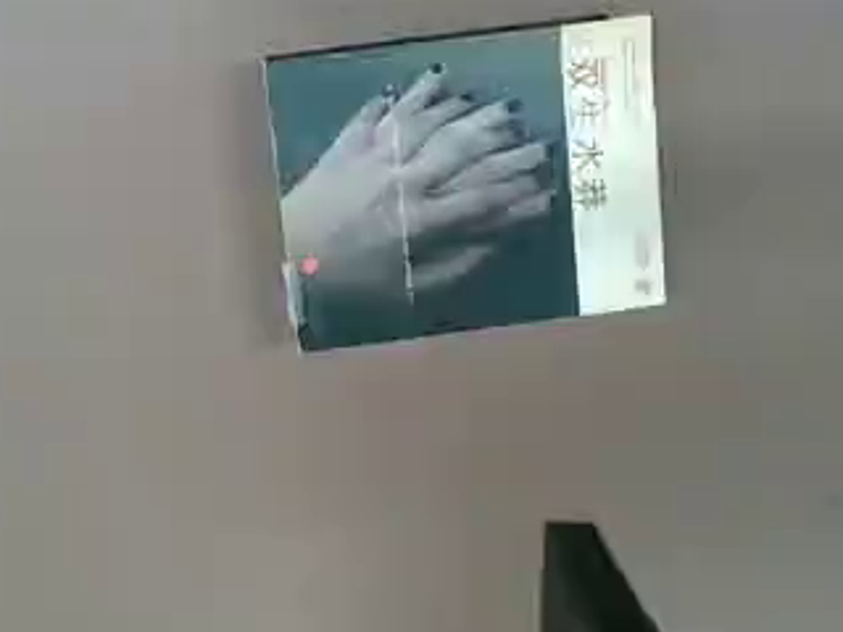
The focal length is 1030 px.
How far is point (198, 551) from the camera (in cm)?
63.6
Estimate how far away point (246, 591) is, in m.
0.641
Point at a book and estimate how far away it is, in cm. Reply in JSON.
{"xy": [470, 177], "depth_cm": 56.2}
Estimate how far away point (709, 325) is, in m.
0.599
